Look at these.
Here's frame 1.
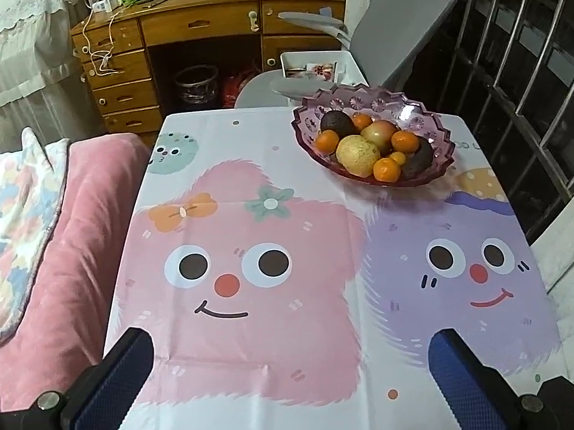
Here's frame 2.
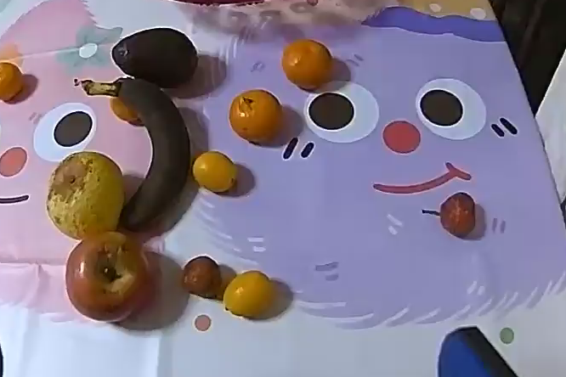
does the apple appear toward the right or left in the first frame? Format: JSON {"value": "right"}
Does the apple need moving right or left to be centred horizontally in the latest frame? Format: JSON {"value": "right"}
